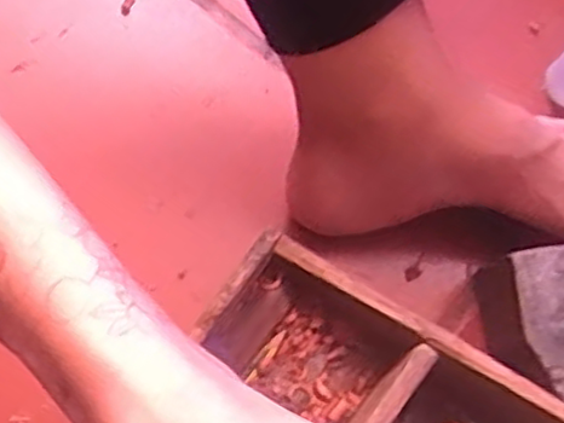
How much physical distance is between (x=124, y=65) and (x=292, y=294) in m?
0.205

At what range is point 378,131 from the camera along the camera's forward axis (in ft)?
1.404

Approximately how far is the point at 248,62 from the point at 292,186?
9.4 centimetres

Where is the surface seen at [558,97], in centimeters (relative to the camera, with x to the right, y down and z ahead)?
(16.8, -6.9, 52.9)

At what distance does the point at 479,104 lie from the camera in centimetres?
42.4

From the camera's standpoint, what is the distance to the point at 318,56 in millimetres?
403

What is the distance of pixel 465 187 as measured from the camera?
17.76 inches

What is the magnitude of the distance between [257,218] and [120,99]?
12.2cm

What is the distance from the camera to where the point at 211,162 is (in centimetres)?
53.1

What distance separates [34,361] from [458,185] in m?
0.306

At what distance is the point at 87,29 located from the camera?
1.777 ft

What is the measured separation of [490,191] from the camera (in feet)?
1.476

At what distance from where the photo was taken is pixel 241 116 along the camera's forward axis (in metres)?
0.526

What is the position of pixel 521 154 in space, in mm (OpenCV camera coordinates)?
(121, -28, 434)

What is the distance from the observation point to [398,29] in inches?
15.13

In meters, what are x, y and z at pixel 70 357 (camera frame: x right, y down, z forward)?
(-0.049, 0.034, 0.181)

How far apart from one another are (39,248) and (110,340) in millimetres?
28
